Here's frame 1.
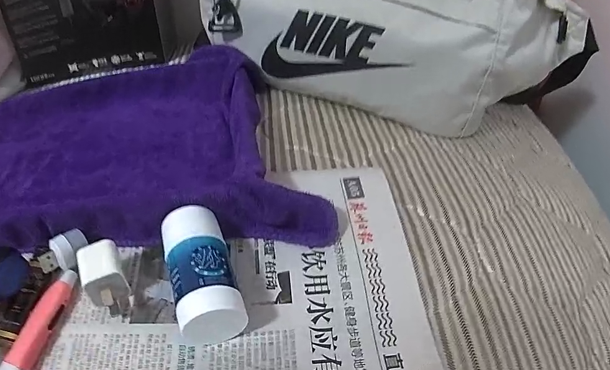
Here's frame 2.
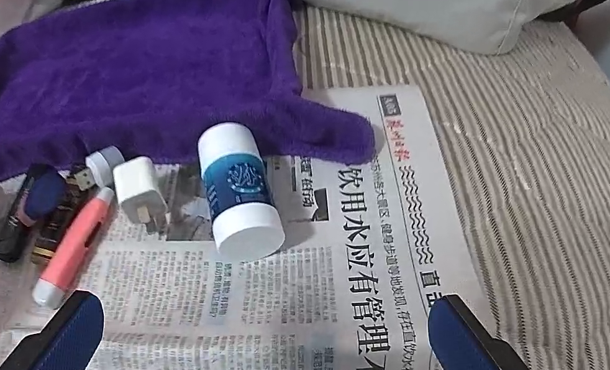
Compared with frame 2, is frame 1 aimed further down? No.
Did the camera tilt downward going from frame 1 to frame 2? Yes.
